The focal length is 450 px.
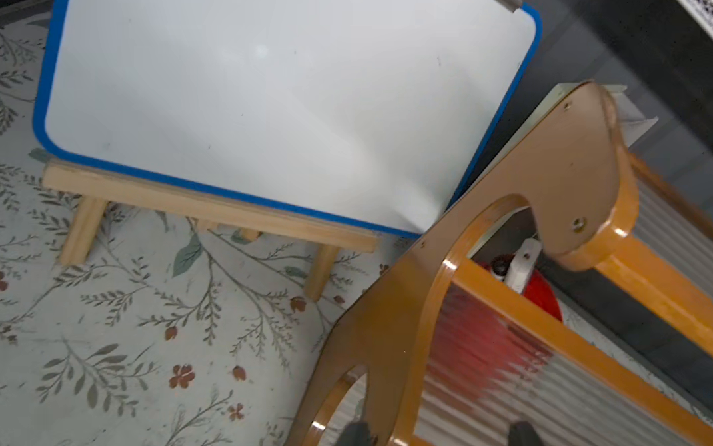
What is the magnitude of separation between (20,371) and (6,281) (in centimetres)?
5.9

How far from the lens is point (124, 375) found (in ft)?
1.133

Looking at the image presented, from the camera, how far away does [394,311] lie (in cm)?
29.4

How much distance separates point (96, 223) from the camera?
0.347 meters

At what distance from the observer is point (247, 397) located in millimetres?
371

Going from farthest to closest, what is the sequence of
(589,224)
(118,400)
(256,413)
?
1. (256,413)
2. (118,400)
3. (589,224)

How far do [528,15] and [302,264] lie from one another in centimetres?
29.3

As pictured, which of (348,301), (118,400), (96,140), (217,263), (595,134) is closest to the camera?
(595,134)

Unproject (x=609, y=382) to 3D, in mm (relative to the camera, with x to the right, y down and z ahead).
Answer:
(200, 117, 332)

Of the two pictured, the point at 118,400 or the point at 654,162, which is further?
the point at 654,162

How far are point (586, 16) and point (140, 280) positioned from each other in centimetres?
46.4

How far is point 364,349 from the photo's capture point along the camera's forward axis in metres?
0.309

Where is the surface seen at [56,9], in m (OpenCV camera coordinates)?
(-0.155, -0.107, 0.261)

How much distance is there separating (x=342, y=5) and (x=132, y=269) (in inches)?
9.68

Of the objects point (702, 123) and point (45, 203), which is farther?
point (702, 123)

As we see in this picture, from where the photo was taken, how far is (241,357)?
1.261 ft

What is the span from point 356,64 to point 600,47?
29.1 centimetres

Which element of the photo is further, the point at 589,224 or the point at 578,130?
the point at 578,130

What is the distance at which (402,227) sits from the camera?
0.407 m

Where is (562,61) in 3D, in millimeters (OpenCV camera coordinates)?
(228, -167, 452)

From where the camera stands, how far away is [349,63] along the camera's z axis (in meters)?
0.314

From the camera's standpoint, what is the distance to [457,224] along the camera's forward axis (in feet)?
0.868

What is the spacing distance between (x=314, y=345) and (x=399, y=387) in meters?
0.190
